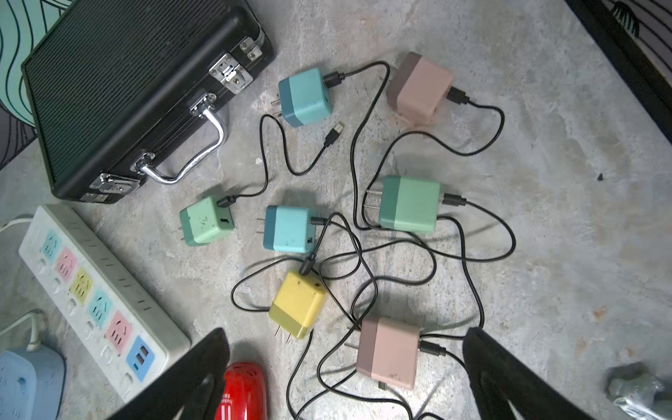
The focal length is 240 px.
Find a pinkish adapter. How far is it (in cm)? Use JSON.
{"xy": [388, 338], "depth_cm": 19.1}
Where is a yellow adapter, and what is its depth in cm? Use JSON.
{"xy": [299, 299], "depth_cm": 21.7}
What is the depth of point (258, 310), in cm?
25.3
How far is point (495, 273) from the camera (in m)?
0.200
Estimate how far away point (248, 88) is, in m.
0.288
